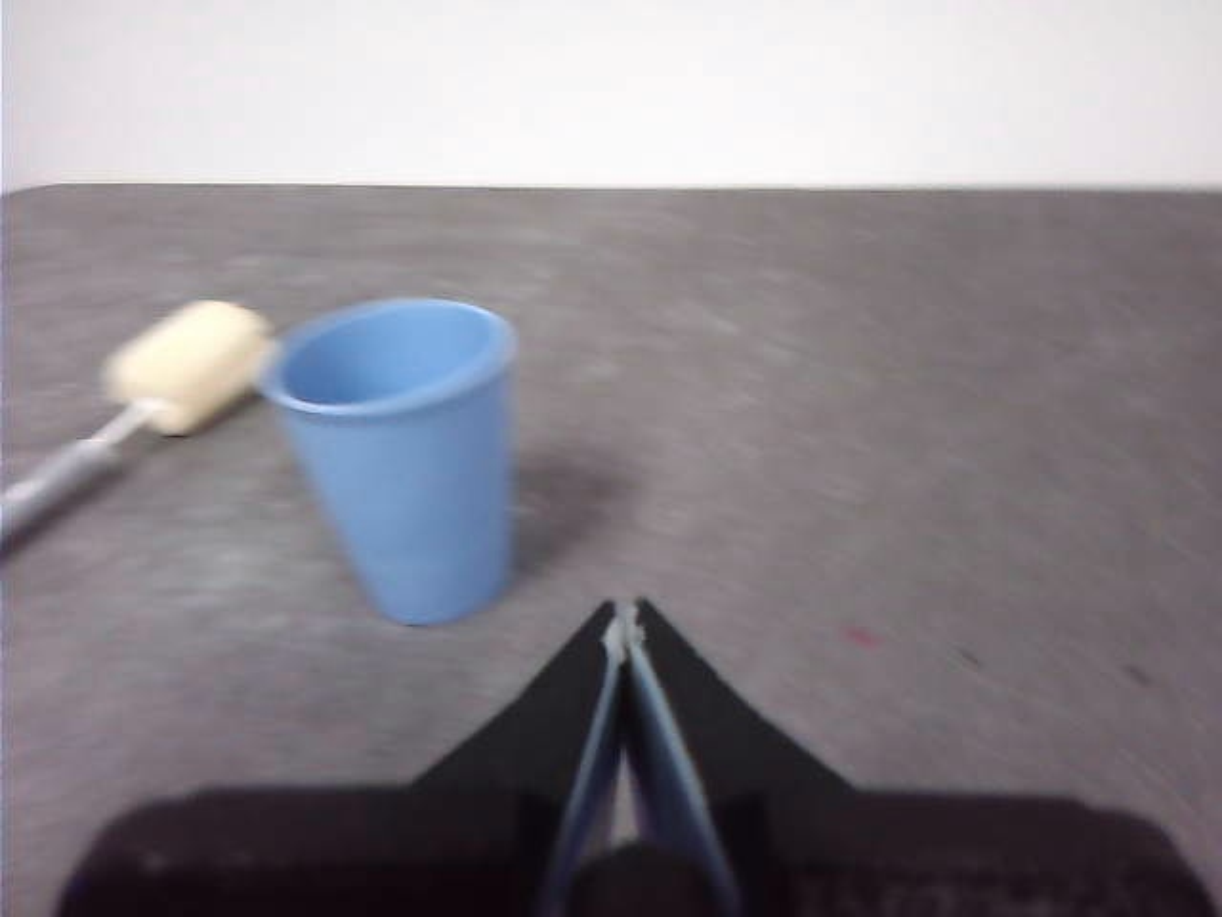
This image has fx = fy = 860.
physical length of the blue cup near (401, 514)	12.0 centimetres.
